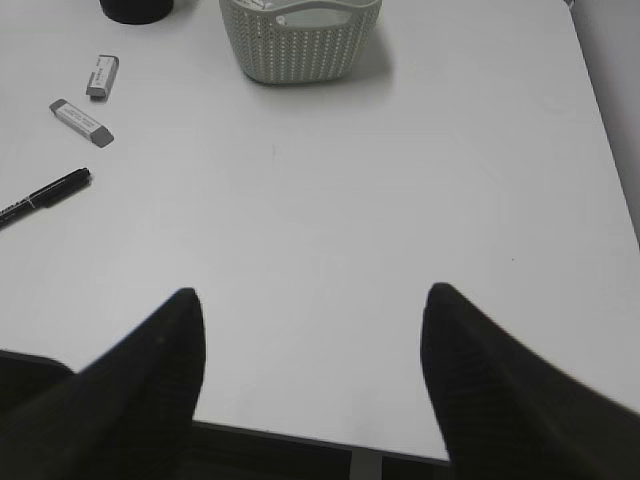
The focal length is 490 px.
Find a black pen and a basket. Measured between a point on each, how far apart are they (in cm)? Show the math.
Black pen: at (76, 180), depth ≈ 39.6 cm
Basket: at (307, 40), depth ≈ 44.2 cm
Gap in the image plane ≈ 22.5 cm
Depth gap = 44.2 − 39.6 = 4.6 cm
Distance = √(gap in the image plane² + depth gap²) = √(22.5² + 4.6²) = 23.0 cm
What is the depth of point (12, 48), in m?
0.488
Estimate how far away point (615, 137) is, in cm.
50.1
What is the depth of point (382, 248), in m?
0.394
